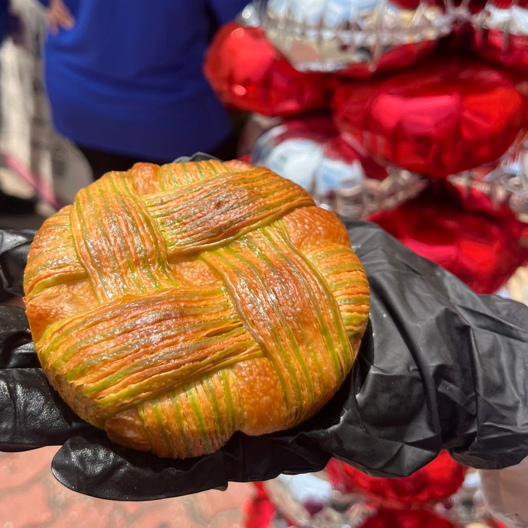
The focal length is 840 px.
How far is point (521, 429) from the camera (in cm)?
29.2
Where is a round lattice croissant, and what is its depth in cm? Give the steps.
Pixel: (193, 305)
Endpoints: (27, 305), (367, 305)
Span in the image = 367 − 27 = 340 px
Physical span ≈ 11.3 cm
Distance from the camera = focal length × physical span ÷ span in the image = 840 × 11.3 ÷ 340 = 27.9 cm
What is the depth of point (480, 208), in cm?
39.7
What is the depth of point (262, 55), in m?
0.399
